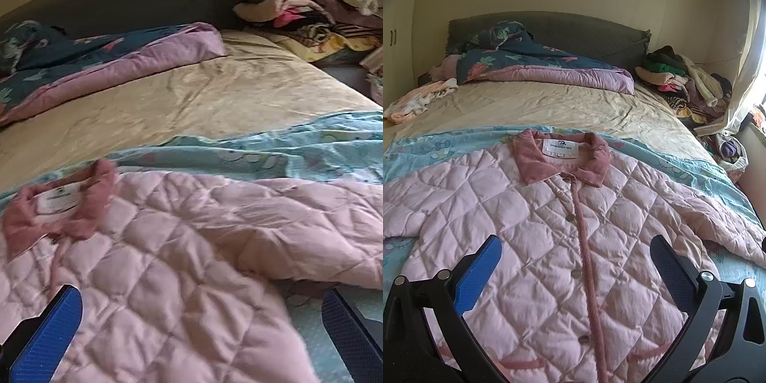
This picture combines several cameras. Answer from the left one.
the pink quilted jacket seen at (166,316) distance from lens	27 cm
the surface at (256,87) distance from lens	78 cm
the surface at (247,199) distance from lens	37 cm
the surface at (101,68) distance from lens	111 cm
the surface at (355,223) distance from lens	29 cm
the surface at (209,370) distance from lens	21 cm
